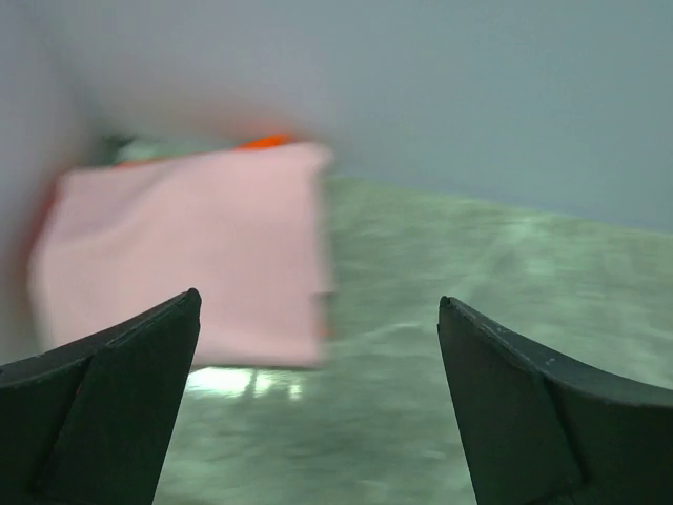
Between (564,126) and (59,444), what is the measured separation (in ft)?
1.339

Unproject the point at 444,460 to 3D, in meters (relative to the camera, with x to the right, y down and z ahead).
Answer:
(0.102, 0.191, 0.381)

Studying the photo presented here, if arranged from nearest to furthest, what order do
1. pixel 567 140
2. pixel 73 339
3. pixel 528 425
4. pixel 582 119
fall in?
pixel 528 425
pixel 73 339
pixel 582 119
pixel 567 140

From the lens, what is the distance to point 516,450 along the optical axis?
0.281 ft

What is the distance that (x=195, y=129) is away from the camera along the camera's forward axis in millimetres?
427

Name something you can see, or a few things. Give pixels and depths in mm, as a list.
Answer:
- pink t-shirt [190,254]: 351 mm
- orange t-shirt [268,140]: 420 mm

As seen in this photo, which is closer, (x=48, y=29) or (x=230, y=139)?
(x=48, y=29)

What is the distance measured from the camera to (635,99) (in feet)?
1.053

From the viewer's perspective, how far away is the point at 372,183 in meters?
0.466

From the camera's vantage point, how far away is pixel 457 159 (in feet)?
1.383

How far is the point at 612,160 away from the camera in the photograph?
39.3cm

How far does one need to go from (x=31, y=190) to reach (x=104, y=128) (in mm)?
131

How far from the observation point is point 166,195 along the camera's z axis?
0.359 metres

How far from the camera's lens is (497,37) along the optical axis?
0.286 metres

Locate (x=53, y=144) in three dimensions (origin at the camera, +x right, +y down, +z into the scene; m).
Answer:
(-0.252, -0.099, 0.363)

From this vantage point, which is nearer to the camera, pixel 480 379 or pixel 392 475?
pixel 480 379

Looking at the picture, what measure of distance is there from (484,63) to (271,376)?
0.318 metres
